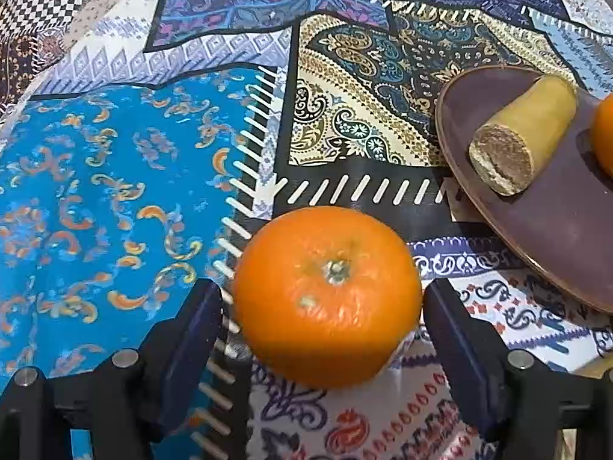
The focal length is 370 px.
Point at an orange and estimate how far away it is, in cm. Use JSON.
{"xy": [325, 280], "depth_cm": 10.1}
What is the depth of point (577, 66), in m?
0.257
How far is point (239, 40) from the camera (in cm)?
24.1
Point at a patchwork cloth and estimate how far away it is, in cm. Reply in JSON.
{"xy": [255, 58], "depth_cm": 22.9}
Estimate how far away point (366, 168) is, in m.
0.174
